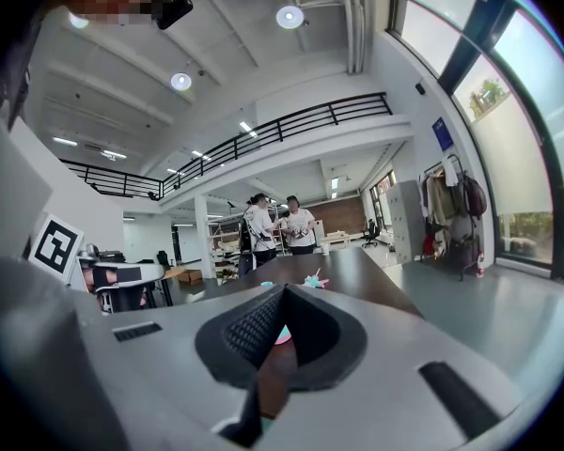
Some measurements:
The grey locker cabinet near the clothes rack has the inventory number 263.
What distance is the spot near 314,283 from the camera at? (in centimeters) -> about 56 cm
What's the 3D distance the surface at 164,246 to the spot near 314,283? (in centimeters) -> about 747 cm
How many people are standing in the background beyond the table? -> Two.
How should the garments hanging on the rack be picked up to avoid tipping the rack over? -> Lift them gently off the rail.
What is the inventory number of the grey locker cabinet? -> The inventory number of the grey locker cabinet is 263.
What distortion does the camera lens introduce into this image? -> Wide-angle fisheye distortion.
